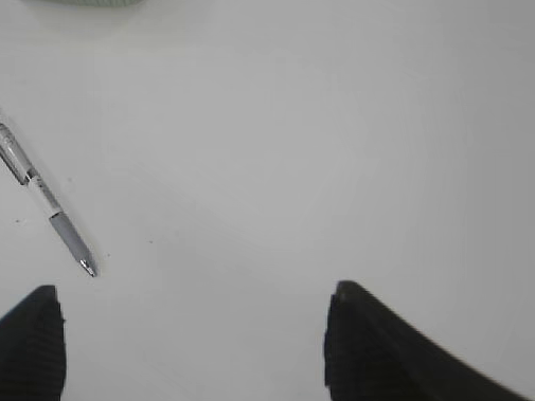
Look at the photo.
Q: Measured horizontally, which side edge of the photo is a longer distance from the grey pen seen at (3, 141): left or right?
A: Right
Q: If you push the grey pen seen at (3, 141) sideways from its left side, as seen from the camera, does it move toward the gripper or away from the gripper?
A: Toward the gripper
